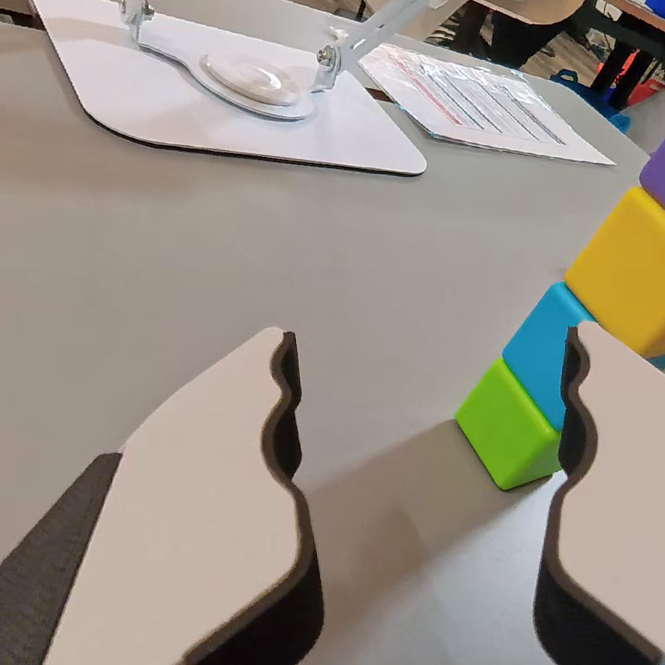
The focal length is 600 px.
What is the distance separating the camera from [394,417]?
252 millimetres

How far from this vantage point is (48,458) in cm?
19.4

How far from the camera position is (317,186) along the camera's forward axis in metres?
0.375

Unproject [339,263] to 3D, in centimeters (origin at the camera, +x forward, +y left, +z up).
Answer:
(32.2, -0.8, 3.5)

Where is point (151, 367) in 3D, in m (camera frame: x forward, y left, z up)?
(0.232, 0.062, -0.014)

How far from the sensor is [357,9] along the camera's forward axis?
3361 mm

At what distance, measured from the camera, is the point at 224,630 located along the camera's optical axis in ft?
0.220

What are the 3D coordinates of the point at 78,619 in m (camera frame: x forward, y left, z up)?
(0.071, 0.027, -0.033)

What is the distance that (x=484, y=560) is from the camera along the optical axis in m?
0.211

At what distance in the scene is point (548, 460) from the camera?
23.0 centimetres

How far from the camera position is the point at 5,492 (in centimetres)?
18.3

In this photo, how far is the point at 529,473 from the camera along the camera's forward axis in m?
0.232
